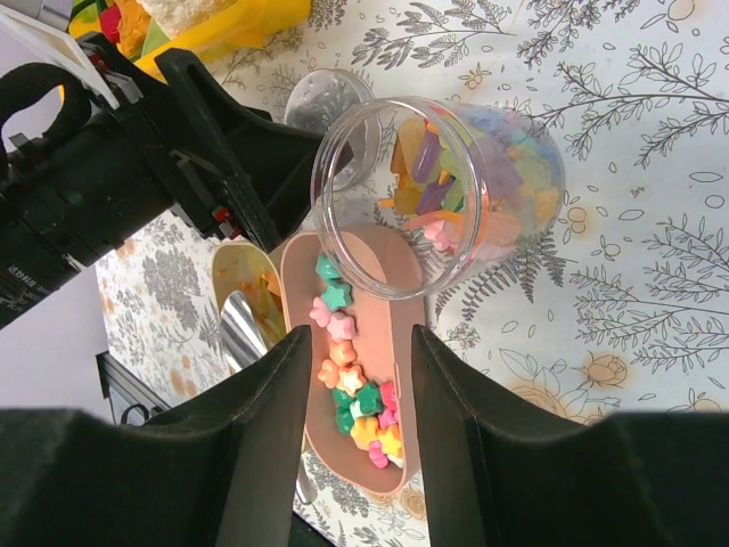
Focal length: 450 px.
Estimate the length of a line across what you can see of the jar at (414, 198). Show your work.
True size ≈ 12.4 cm
Opposite edges: (311, 198), (560, 198)
Apparent size = 560 - 311 = 249 px
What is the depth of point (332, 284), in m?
0.334
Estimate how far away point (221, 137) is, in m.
0.192
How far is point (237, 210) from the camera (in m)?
0.220
